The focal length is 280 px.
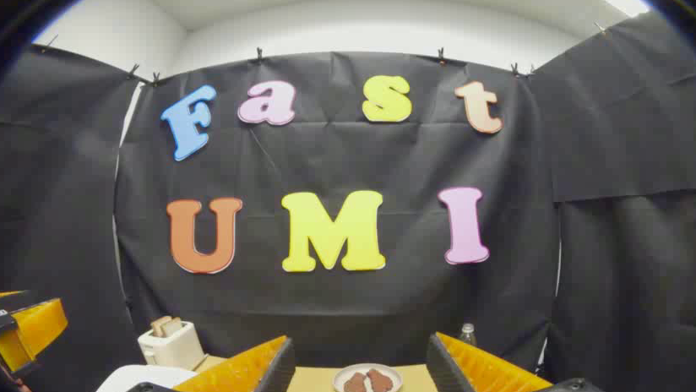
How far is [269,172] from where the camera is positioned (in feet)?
3.30

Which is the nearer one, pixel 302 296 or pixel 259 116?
pixel 302 296

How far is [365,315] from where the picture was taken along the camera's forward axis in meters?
0.86

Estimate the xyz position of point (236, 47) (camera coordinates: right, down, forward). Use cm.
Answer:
(-56.9, -89.9, 112.7)

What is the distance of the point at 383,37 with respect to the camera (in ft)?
4.26

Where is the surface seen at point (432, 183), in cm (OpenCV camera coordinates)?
(32.3, -6.0, 101.8)

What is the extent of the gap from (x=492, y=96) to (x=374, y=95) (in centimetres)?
59.6

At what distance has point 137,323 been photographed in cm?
69.7

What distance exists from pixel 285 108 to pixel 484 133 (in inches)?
34.10

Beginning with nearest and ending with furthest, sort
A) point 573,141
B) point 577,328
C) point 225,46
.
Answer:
point 577,328 < point 573,141 < point 225,46

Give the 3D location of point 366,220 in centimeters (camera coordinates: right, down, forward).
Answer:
(6.5, 9.7, 97.3)

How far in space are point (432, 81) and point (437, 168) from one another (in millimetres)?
531

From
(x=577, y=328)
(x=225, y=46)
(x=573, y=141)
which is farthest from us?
(x=225, y=46)

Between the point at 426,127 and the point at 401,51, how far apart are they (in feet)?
1.90

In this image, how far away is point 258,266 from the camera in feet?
2.98

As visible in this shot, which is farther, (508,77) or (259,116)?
(508,77)

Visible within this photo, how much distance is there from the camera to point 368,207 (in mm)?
989

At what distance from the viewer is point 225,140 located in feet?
3.29

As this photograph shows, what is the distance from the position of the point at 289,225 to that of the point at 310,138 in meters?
0.40

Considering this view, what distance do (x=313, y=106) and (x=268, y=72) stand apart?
0.33m

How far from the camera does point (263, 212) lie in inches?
37.96

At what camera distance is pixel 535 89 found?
43.94 inches

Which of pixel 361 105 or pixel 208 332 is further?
pixel 361 105
